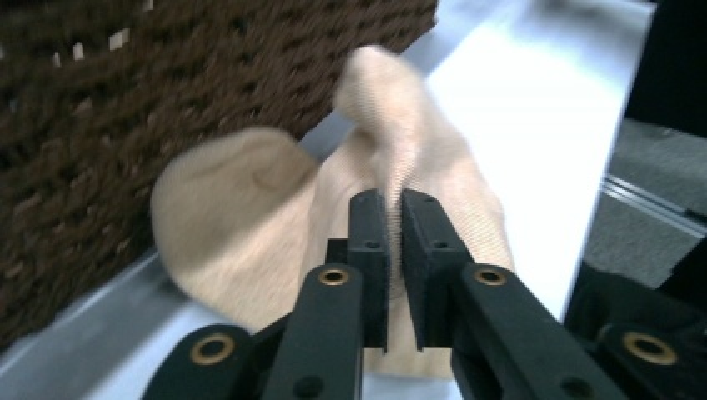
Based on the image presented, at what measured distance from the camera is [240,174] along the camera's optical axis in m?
0.14

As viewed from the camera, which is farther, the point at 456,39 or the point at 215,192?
the point at 456,39

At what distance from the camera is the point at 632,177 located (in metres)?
1.37

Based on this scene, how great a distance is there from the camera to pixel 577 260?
15.6 centimetres

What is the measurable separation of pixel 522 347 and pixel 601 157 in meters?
0.19

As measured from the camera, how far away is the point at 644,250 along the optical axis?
1160mm

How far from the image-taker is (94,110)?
0.314 feet

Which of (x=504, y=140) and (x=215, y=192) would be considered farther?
(x=504, y=140)

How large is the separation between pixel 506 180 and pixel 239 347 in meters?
0.16

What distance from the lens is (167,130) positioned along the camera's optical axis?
118 mm

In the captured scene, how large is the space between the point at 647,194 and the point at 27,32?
1.69m

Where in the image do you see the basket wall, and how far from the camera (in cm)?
(125,107), 10.2 cm

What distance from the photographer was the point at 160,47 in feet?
0.34

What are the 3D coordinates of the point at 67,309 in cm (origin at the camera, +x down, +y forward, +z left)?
(3.7, 12.3, 9.8)

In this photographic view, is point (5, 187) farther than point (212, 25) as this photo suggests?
No

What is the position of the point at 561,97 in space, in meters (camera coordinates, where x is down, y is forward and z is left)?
(-0.067, 0.233, -0.134)

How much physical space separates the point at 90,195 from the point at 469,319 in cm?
11.0

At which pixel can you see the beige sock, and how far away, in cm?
(250,225), 14.9 cm

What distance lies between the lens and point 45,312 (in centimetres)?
11.5
